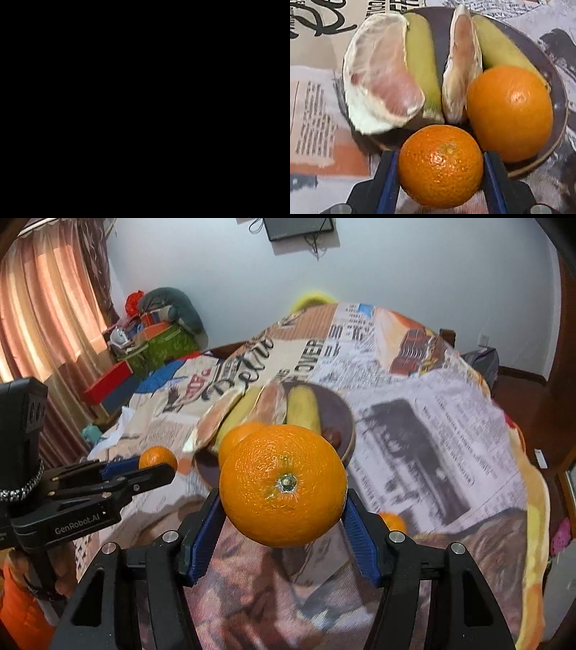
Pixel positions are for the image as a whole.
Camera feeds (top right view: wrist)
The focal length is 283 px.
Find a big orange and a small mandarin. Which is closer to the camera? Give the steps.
Big orange: pixel (510, 113), depth ≈ 16.5 cm
Small mandarin: pixel (441, 166), depth ≈ 10.3 cm
Comparison: 10.3 < 16.5
Closer to the camera: small mandarin
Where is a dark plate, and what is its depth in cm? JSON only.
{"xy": [559, 108], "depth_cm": 23.4}
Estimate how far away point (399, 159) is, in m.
0.112
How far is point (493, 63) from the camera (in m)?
0.240
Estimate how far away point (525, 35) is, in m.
0.293
